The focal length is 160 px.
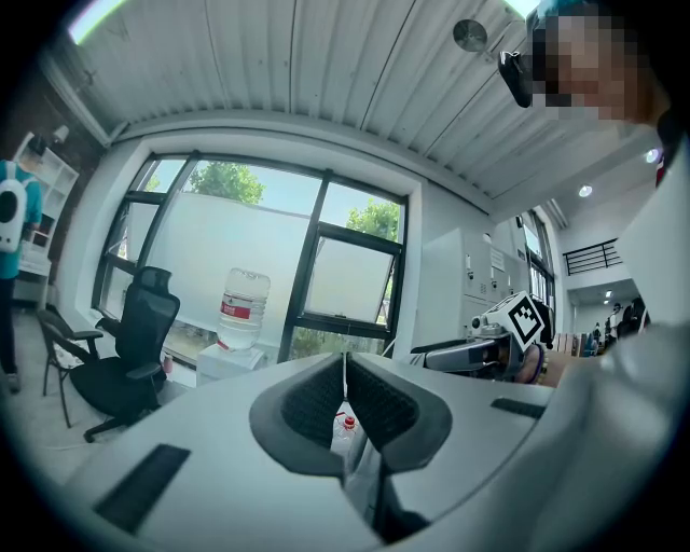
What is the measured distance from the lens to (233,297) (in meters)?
0.747

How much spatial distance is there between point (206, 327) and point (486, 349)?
1.925 meters

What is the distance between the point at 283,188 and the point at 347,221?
0.812 metres

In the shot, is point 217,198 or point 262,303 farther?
point 217,198

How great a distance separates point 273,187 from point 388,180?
1.296 metres

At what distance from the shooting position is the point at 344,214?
1.718 meters

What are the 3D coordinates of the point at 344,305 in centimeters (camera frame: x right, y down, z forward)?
(-0.8, 31.3, 163.9)

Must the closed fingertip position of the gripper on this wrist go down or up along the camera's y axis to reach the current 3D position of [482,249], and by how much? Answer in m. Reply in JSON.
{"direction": "up", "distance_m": 0.245}

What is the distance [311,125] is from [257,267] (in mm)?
1514

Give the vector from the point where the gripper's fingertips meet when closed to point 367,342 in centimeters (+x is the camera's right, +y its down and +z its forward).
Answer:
(21.3, 63.1, 146.5)

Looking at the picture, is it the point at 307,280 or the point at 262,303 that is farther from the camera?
the point at 307,280

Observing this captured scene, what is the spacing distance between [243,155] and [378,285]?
222.7 centimetres

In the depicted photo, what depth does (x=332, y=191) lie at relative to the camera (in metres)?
1.726

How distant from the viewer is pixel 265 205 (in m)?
1.543

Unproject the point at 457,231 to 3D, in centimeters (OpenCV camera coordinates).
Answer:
(79.5, -31.0, 100.3)

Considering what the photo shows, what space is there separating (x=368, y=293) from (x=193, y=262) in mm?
1850

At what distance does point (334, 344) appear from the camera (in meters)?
1.507

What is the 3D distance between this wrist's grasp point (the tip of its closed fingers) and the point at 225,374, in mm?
944

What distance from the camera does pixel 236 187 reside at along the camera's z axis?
1.505 m

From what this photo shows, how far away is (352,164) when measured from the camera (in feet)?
5.073

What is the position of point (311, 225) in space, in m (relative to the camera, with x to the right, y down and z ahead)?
(-0.319, -0.459, 1.471)

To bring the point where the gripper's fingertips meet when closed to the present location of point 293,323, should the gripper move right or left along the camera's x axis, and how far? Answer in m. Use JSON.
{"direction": "left", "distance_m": 0.439}

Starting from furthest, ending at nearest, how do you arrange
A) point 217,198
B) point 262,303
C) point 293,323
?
point 217,198
point 293,323
point 262,303

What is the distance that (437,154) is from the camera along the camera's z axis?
148.6cm

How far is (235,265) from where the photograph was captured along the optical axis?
139.6cm

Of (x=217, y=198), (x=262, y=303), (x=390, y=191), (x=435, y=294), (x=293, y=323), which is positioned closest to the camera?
(x=262, y=303)

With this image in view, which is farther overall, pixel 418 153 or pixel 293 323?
pixel 418 153
